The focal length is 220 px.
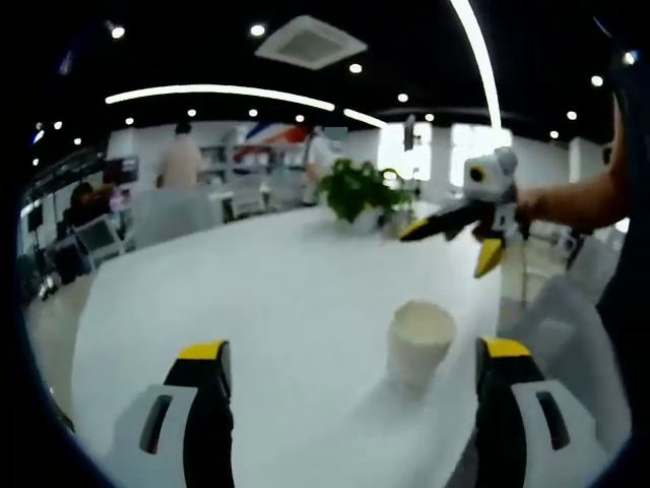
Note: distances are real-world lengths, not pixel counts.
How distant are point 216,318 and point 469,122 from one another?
6049 mm

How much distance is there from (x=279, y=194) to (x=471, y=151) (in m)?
4.58

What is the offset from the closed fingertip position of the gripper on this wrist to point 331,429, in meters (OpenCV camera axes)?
(-0.015, 0.148, 0.056)

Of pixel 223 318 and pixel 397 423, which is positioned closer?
pixel 397 423

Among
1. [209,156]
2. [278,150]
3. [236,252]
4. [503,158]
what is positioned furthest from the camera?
[278,150]

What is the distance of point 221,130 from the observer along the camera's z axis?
3.94 meters

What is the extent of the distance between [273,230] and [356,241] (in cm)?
38.5

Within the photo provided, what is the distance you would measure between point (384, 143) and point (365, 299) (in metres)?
6.36

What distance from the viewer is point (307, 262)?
60.8 centimetres

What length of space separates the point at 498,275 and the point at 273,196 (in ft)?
9.82

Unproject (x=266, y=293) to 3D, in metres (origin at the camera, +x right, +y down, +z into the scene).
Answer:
(-0.176, 0.094, 0.446)

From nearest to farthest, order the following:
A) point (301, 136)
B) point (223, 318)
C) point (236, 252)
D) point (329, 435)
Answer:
point (329, 435) < point (223, 318) < point (236, 252) < point (301, 136)

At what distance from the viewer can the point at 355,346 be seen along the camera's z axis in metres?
0.32

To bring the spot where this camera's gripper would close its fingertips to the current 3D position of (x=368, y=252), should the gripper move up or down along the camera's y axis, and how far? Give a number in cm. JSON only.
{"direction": "up", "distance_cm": 4.3}

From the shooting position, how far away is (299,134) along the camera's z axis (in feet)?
18.35

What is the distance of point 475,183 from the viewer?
25.4cm

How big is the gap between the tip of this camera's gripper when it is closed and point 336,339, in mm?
226

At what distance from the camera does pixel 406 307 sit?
0.783ft

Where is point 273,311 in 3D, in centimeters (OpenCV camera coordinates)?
(-14.1, 11.7, 38.9)

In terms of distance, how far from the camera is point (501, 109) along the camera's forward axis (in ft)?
9.68

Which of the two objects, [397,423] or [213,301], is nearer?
[397,423]

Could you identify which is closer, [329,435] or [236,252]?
[329,435]

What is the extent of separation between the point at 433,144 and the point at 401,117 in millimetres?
1242

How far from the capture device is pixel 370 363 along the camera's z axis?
0.28 m

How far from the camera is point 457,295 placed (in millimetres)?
450

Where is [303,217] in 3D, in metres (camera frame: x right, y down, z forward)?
(-0.241, -0.183, 1.169)

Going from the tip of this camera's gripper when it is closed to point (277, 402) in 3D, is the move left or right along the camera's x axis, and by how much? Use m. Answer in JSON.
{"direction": "left", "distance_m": 0.082}
